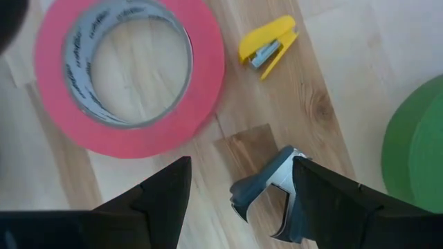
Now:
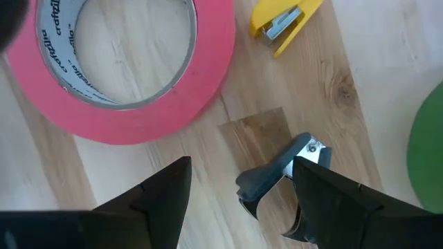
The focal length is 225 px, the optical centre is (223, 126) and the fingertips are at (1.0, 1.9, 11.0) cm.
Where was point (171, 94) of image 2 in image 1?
[172, 114]
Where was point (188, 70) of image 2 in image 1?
[187, 93]
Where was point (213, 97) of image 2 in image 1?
[209, 116]
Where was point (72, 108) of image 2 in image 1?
[89, 129]
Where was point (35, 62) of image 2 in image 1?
[60, 90]
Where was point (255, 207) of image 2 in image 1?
[245, 210]
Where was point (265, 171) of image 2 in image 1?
[255, 179]
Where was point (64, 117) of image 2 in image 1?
[82, 136]
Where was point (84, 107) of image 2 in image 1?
[98, 127]
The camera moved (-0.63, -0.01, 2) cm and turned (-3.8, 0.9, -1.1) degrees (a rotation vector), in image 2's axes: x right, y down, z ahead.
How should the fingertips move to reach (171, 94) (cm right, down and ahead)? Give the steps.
In image 1: (172, 114)
Lens distortion: small
Without the rotation = (172, 114) rotated by (3.8, -0.9, 1.1) degrees = (168, 98)
Shift in y = 98 - 94 = 4 px, too small to triangulate
Estimated depth ≈ 11.3 cm
Right of the camera = (x - centre x) × depth / focal length = (171 - 223) × 11.3 / 225 = -2.6 cm
Down from the camera = (y - centre y) × depth / focal length = (94 - 126) × 11.3 / 225 = -1.6 cm
Offset = (right, down, depth) - fingertips = (-2.6, -1.6, 11.3) - (1.0, 1.9, 11.0) = (-3.6, -3.5, 0.3) cm
Between the fingers? no
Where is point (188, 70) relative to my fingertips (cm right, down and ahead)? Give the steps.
In image 1: (187, 93)
Lens distortion: small
Without the rotation = (187, 93) rotated by (3.8, -0.9, 1.1) degrees = (184, 77)
Shift in y = 77 - 70 = 7 px, too small to triangulate
Estimated depth ≈ 11.2 cm
Right of the camera = (x - centre x) × depth / focal length = (188 - 223) × 11.2 / 225 = -1.7 cm
Down from the camera = (y - centre y) × depth / focal length = (70 - 126) × 11.2 / 225 = -2.8 cm
Offset = (right, down, depth) - fingertips = (-1.7, -2.8, 11.2) - (1.0, 1.9, 11.0) = (-2.7, -4.7, 0.2) cm
Between the fingers? no
